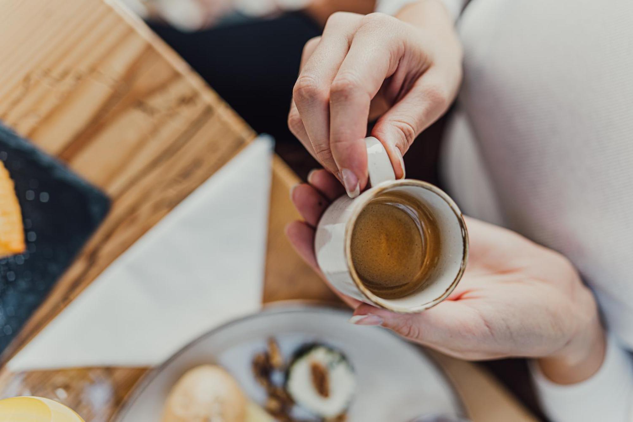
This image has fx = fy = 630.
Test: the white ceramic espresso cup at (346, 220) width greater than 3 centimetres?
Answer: yes
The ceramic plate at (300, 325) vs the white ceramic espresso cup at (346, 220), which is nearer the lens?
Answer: In the comparison between the ceramic plate at (300, 325) and the white ceramic espresso cup at (346, 220), the closer to the camera is the white ceramic espresso cup.
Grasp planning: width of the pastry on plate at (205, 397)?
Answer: The physical width of the pastry on plate at (205, 397) comes out to 5.3 centimetres.
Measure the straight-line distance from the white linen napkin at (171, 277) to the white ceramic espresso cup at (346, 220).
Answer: The direct distance between the white linen napkin at (171, 277) and the white ceramic espresso cup at (346, 220) works out to 19.2 centimetres.
